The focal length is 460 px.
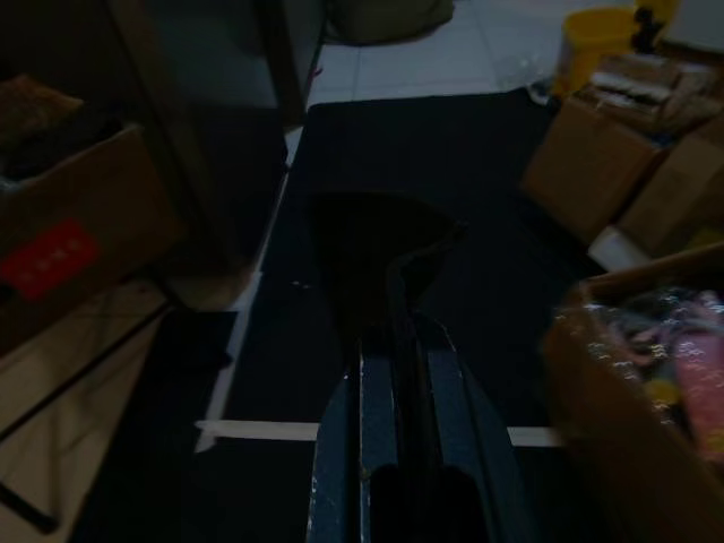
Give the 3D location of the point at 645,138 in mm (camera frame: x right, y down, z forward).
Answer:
(523, -240, 852)

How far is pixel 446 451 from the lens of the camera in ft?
0.22

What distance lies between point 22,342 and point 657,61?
1.12 metres

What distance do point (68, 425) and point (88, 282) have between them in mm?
499

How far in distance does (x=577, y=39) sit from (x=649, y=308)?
3.269 feet

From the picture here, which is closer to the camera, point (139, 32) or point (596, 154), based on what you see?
point (139, 32)

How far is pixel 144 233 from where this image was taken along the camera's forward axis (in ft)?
2.09

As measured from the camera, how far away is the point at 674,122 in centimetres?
84.2

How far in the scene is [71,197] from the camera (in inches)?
21.21

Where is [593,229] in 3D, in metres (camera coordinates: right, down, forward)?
(0.474, -0.081, 0.947)

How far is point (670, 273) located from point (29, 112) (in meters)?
0.90

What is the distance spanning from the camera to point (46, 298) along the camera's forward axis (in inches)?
22.34

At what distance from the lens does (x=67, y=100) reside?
662 millimetres

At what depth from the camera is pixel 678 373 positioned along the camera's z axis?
1.523 feet

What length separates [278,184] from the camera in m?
1.36

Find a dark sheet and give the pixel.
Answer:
[373, 255]

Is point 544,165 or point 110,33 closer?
point 110,33
